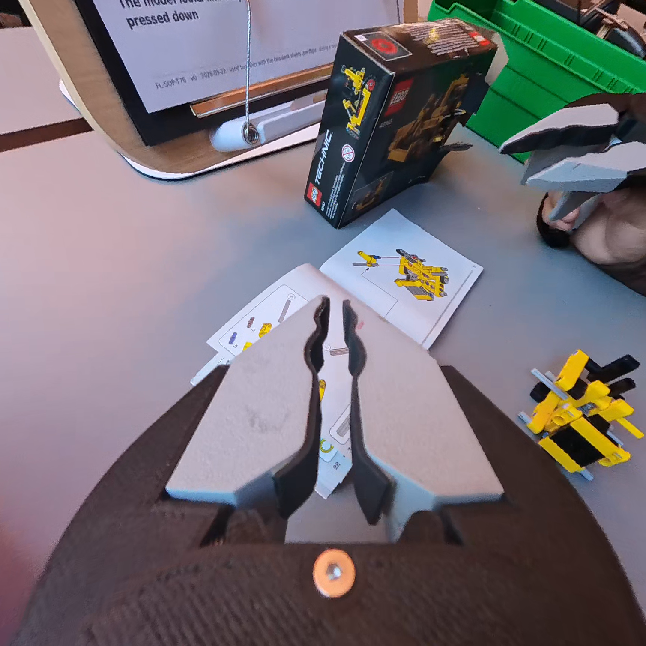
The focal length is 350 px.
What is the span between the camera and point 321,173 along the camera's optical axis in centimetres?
27.4

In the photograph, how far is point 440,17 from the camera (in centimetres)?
41.3

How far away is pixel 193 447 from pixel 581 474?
0.826 feet

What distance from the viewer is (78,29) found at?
16.2 cm

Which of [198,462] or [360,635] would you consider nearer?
[360,635]

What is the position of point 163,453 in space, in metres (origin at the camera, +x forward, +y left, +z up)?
(0.072, 0.033, -0.027)

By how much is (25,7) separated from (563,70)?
1.479 ft

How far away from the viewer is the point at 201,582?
48 mm

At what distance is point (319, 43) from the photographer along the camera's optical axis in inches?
10.34

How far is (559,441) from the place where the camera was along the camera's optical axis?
0.204 metres

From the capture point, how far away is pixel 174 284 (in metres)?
0.236

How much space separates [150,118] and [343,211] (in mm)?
143

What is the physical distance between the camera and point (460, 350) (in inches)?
9.99

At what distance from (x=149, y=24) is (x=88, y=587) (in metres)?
0.232

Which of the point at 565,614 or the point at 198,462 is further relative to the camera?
the point at 198,462

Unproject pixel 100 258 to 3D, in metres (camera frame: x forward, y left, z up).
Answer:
(0.235, 0.146, 0.042)

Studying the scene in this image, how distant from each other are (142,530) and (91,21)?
21.3cm

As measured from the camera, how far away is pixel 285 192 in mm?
312

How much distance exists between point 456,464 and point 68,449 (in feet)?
0.609

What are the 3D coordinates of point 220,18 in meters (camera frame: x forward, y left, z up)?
(0.205, 0.058, 0.174)
